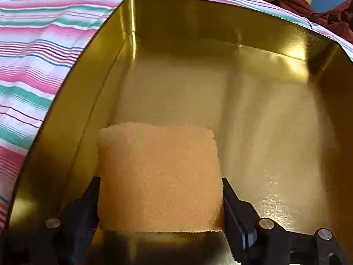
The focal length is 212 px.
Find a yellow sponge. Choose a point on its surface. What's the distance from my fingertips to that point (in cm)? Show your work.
Where the fingertips would meet: pixel (157, 179), depth ≈ 13.1 cm
Yellow sponge: pixel (159, 177), depth ≈ 9.6 cm
Ahead = object depth − fingertip depth = 9.6 − 13.1 = -3.5 cm
Right of the fingertips ≈ 0.1 cm
Down from the fingertips ≈ -1.1 cm
Distance = √(ahead² + right² + down²) = √((-3.5)² + 0.1² + (-1.1)²) = 3.7 cm
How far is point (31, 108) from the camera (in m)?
0.173
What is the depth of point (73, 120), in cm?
14.0
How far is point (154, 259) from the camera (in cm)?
11.3
